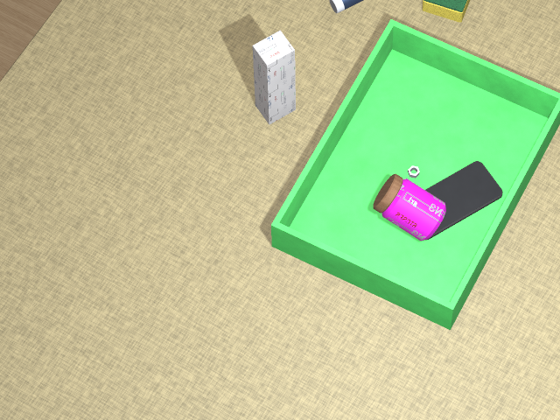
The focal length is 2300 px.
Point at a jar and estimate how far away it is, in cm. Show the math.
Position in the image: (409, 207)
Edges: (381, 189), (438, 225)
Span in pixels = √((438 − 381)² + (225 − 189)²) = 67 px
Real span ≈ 10.1 cm
Distance = focal length × real span / span in pixels = 2300 × 10.1 / 67 = 346.7 cm
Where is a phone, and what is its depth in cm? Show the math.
Position in the image: (465, 193)
Edges: (444, 178), (466, 217)
Span in pixels = √((466 − 444)² + (217 − 178)²) = 45 px
Real span ≈ 7.2 cm
Distance = focal length × real span / span in pixels = 2300 × 7.2 / 45 = 368.0 cm
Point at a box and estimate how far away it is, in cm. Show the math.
Position in the image: (274, 77)
Edges: (253, 78), (294, 76)
Span in pixels = √((294 − 253)² + (78 − 76)²) = 41 px
Real span ≈ 6.3 cm
Distance = focal length × real span / span in pixels = 2300 × 6.3 / 41 = 353.4 cm
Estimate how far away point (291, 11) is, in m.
3.673
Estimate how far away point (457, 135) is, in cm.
356.7
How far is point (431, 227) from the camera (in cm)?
342.5
